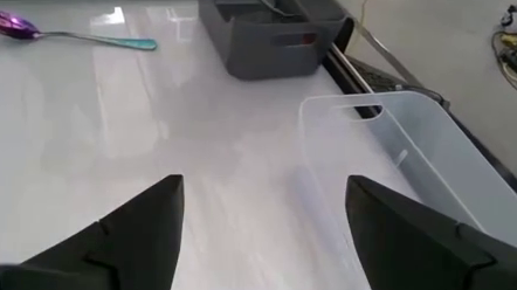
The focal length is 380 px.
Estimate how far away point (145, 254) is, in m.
0.07
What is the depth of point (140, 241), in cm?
7.0
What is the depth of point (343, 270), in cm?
30.5
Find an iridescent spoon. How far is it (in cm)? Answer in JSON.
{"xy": [1, 21], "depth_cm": 43.9}
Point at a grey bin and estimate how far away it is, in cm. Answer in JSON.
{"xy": [271, 45], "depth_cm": 44.3}
